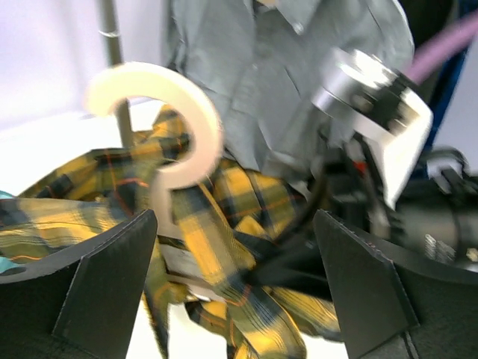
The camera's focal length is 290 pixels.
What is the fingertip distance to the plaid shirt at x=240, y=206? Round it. About 43 cm straight-line.
